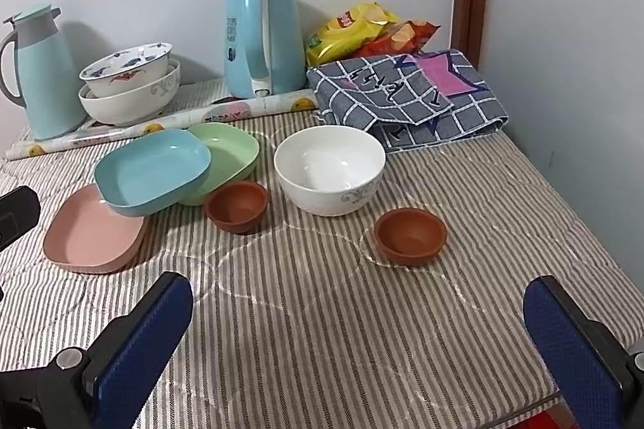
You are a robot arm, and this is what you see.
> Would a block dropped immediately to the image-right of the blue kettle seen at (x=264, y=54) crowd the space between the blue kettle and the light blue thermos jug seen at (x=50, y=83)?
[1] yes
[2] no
2
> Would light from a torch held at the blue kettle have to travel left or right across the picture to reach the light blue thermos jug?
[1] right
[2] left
2
